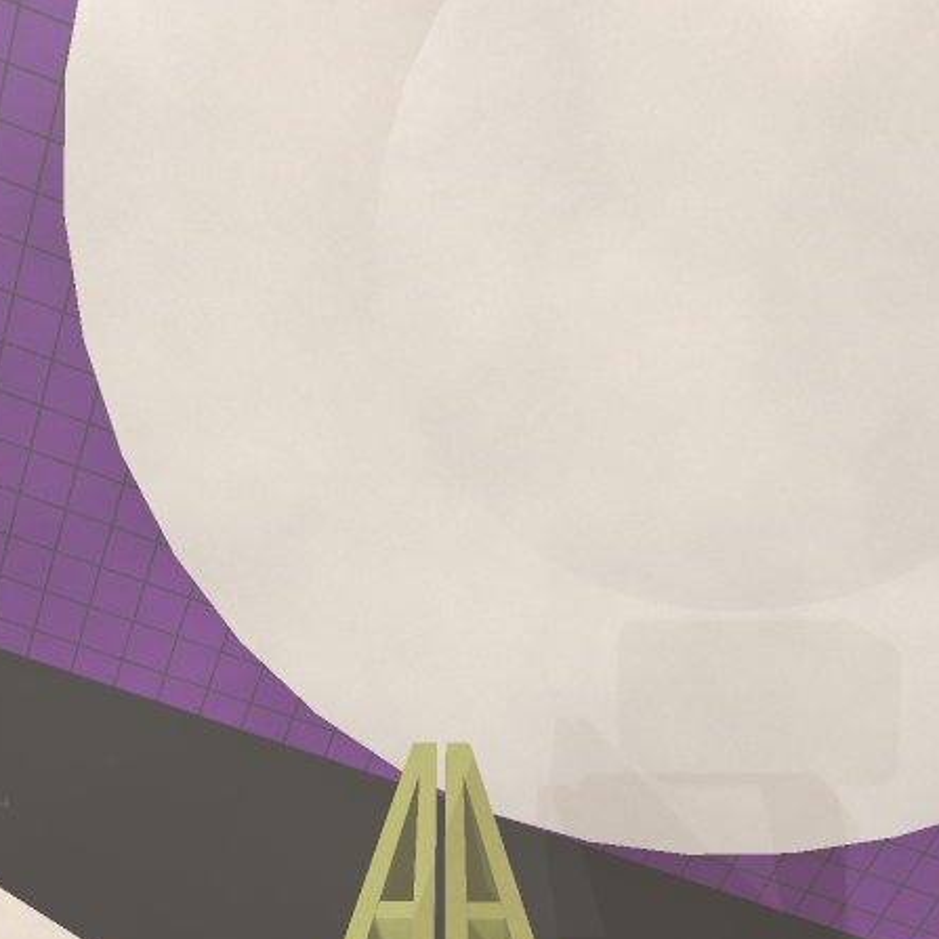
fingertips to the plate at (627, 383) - 10.0 cm.
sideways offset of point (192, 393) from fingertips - Left by 4.8 cm.
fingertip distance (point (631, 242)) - 11.1 cm.
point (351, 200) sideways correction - Left by 1.7 cm.
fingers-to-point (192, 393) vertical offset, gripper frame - Up by 2.9 cm.
